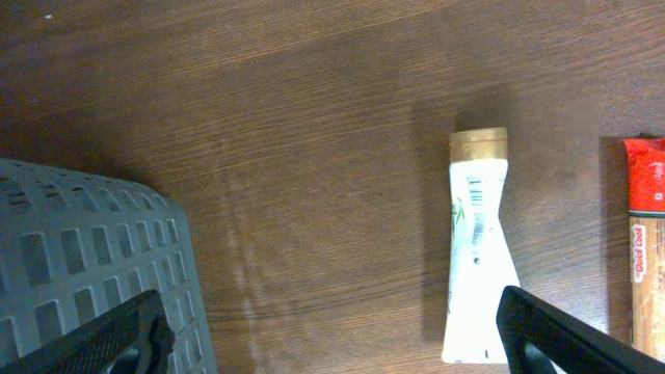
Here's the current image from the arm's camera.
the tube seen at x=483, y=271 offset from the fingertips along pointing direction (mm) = 163
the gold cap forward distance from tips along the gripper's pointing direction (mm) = 209
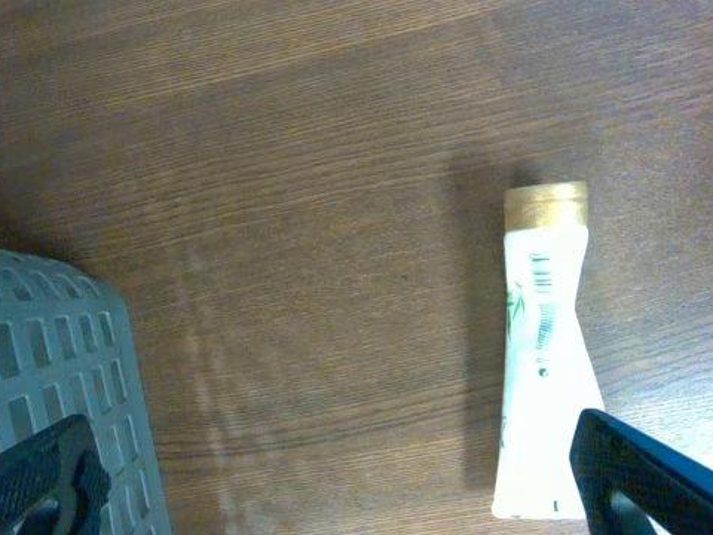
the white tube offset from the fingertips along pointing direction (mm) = 163
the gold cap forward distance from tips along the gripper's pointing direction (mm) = 207
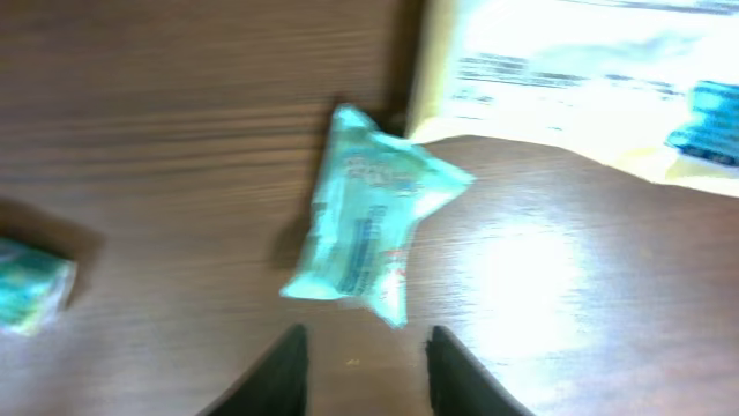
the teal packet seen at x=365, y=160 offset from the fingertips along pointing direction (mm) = 136
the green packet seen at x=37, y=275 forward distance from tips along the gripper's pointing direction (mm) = 120
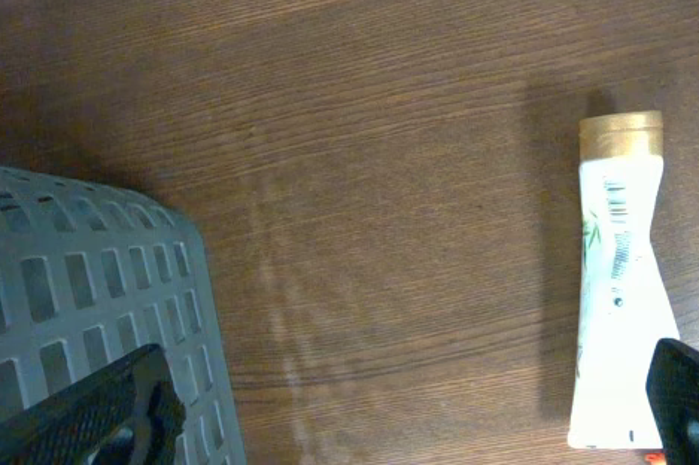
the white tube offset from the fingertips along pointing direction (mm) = 164
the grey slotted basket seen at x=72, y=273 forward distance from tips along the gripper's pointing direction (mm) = 107
